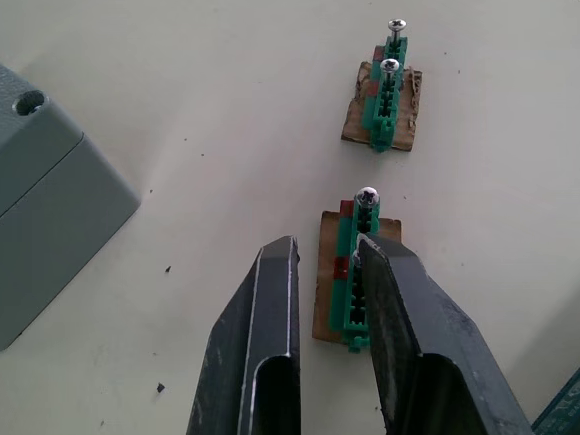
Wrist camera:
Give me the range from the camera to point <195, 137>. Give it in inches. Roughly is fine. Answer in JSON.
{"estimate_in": 6}
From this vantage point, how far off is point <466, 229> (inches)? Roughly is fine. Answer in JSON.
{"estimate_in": 5}
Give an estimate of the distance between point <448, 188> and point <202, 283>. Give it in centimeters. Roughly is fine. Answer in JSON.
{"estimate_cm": 9}
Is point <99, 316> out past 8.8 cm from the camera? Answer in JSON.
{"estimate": true}
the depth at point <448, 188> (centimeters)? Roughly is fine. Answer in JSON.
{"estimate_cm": 14}
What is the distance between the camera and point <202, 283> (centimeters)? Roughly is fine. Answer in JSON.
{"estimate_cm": 14}
